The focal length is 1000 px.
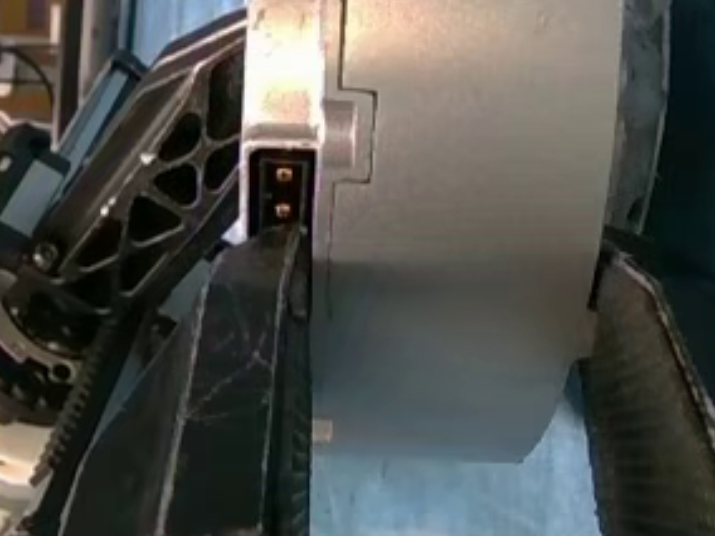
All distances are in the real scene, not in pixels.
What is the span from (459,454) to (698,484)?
43 mm

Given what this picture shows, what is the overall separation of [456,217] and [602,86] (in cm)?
1.7

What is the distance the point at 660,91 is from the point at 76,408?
0.126m

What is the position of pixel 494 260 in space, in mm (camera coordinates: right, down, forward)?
(12, -1, 88)

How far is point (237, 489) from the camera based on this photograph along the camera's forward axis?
65 millimetres

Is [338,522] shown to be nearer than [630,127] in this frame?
No

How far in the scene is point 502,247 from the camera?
0.289 ft

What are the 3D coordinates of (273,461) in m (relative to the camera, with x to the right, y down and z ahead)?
(-0.006, 0.013, 0.067)

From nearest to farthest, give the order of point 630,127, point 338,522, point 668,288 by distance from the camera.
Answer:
point 668,288, point 630,127, point 338,522

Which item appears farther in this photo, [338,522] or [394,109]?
[338,522]

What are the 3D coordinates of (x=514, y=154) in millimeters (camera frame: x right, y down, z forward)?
(13, -10, 85)

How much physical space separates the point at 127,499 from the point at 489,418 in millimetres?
46

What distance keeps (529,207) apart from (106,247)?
0.390 feet

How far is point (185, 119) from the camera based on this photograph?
16.7cm

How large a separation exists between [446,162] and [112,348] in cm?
12.1

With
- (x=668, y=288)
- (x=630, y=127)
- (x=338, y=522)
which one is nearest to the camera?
(x=668, y=288)

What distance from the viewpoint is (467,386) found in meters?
0.098

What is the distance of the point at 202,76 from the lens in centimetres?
16.3

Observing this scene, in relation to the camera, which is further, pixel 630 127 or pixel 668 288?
pixel 630 127

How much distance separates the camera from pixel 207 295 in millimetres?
81

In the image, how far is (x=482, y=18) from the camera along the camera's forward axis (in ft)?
0.275

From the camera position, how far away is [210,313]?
0.078 metres

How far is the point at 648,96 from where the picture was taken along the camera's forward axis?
0.341 ft
